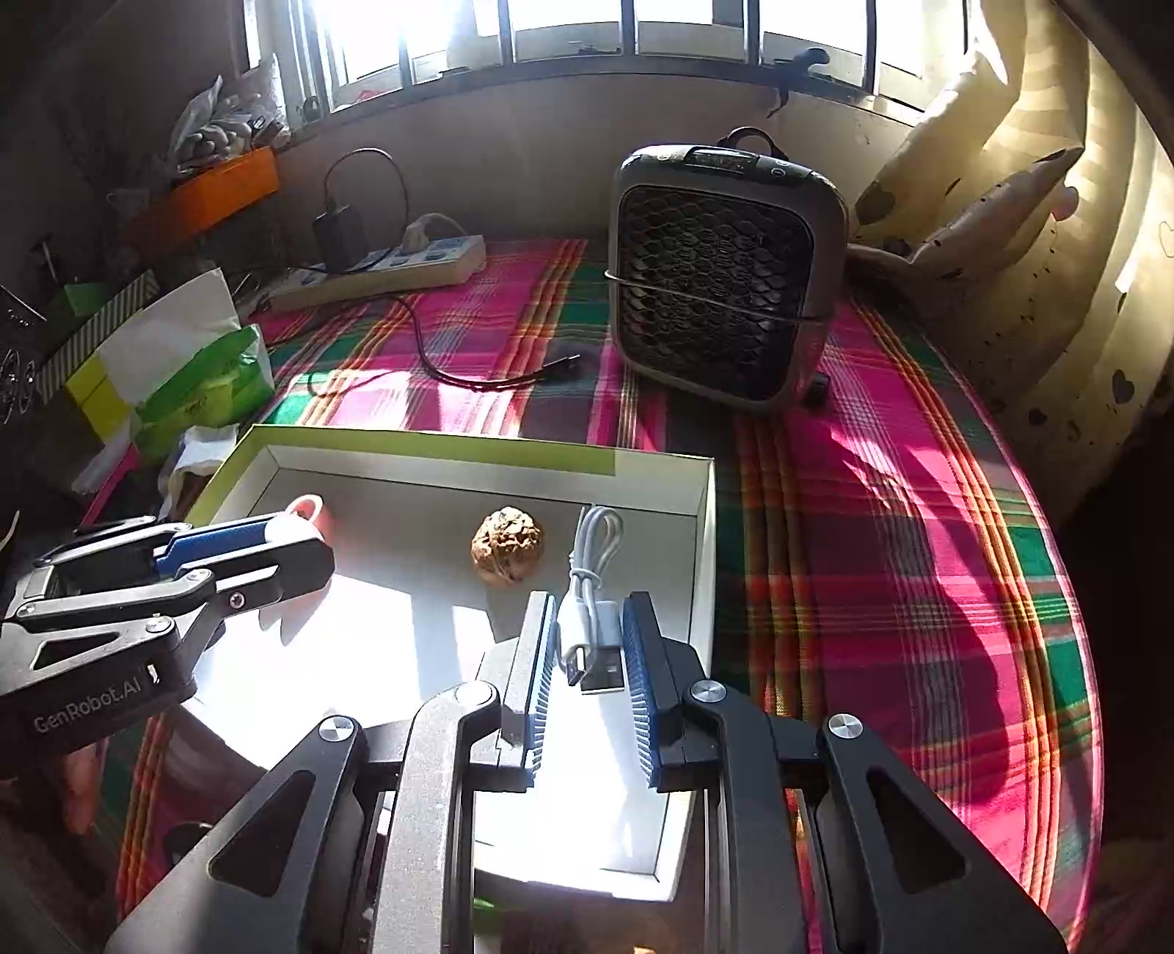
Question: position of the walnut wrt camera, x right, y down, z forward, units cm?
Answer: (-2.6, 2.0, 15.9)

